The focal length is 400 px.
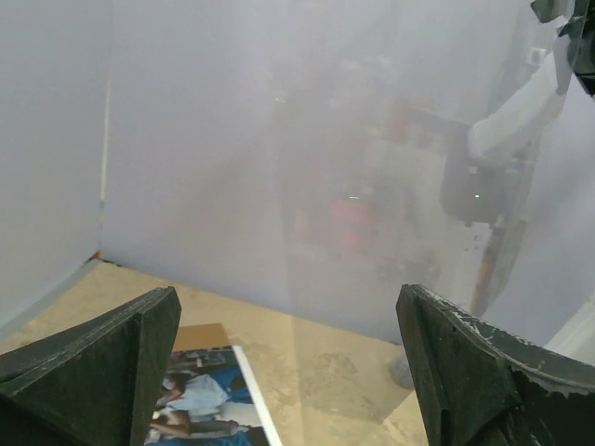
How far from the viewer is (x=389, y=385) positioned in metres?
0.701

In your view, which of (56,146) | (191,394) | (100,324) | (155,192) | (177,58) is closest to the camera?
(100,324)

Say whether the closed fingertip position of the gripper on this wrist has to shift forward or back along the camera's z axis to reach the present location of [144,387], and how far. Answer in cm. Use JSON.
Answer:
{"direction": "back", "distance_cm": 3.1}

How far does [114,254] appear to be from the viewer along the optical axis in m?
0.867

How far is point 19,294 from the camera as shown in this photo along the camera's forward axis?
2.105 ft

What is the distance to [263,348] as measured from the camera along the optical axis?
2.321 feet

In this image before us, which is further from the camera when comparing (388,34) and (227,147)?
(227,147)

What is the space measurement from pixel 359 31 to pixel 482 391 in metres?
0.668

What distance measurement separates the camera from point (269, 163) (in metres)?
0.747

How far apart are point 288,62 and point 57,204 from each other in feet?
1.511

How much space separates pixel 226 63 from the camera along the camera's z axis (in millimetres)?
696

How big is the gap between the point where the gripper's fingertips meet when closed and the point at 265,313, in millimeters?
673

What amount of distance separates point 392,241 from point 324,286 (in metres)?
0.168

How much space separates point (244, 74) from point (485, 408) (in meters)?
0.698

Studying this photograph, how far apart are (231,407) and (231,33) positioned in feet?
1.952

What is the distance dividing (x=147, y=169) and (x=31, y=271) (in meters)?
0.265

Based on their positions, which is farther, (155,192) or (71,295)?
(155,192)

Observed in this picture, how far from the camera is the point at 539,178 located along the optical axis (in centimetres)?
69.9

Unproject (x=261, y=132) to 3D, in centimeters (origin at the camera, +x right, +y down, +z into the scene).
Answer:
(-6.4, -16.4, 72.9)

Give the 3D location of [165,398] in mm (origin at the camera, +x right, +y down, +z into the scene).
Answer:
(-186, 246, 562)

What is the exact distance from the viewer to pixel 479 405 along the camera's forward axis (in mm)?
82

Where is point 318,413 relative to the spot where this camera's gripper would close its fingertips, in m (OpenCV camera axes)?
(0.035, 0.266, 0.460)

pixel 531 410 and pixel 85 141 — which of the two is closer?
pixel 531 410

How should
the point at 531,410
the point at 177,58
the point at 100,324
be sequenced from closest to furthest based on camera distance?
the point at 531,410, the point at 100,324, the point at 177,58

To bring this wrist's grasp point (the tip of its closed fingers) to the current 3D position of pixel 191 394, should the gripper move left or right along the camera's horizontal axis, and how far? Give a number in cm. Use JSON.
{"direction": "left", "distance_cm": 15.0}

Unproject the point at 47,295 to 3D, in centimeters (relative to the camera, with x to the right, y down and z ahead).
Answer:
(-43.0, 12.6, 69.5)

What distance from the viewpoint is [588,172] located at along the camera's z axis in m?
0.682
